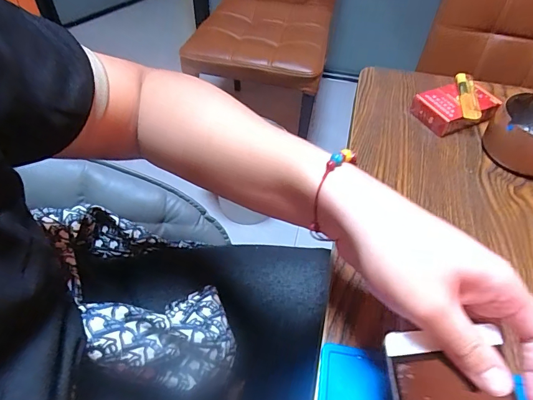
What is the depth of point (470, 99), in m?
0.446
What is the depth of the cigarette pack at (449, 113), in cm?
46.5
